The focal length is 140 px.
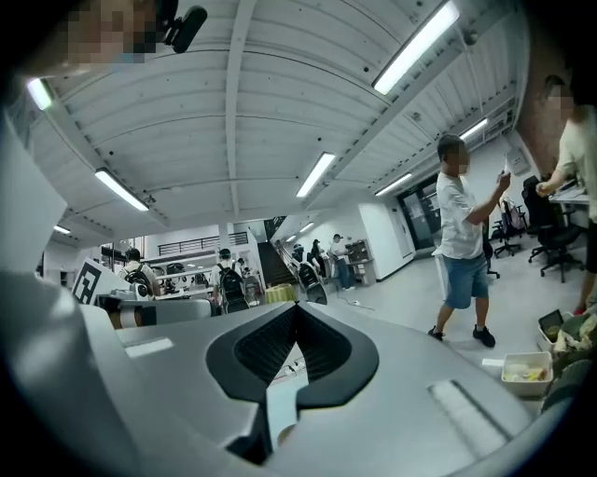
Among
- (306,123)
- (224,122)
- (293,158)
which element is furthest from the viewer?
(293,158)

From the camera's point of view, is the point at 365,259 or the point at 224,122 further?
the point at 365,259

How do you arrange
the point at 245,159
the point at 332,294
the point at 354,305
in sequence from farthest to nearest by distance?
the point at 332,294 > the point at 354,305 > the point at 245,159

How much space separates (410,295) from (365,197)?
320.5 centimetres

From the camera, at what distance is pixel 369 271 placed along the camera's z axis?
3.674 meters

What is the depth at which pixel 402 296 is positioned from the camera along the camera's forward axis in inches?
89.04

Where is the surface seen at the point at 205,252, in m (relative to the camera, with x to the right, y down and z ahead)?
(-2.235, 0.452, 2.941)

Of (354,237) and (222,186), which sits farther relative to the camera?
(354,237)

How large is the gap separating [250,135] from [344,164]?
1.779 m

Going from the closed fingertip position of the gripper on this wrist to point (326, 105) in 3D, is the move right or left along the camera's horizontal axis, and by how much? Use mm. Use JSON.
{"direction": "right", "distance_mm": 339}

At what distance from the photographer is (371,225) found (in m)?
4.004

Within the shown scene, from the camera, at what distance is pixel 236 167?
6.876 ft

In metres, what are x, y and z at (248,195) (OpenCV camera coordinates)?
(-1.196, -0.895, 3.076)

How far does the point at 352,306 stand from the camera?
8.707 feet

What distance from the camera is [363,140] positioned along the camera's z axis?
1.996 metres

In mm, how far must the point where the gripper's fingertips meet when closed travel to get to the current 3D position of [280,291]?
3039

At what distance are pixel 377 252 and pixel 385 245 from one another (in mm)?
510

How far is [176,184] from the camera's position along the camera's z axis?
1.940 m

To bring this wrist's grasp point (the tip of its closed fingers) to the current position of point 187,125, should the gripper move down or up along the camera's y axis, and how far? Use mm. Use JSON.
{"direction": "up", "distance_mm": 1314}

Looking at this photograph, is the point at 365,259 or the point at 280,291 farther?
the point at 365,259

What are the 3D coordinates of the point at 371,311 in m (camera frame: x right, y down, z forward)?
(1.288, 1.410, 2.196)

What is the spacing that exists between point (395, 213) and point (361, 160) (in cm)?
297.8

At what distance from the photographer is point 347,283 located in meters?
3.879

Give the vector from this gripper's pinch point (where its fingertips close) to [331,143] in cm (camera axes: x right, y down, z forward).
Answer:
(53.0, -156.5, 199.3)

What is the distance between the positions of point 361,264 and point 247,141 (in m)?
3.826

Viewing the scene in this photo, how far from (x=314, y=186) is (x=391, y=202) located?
3.259m

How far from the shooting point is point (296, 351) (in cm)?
159.6
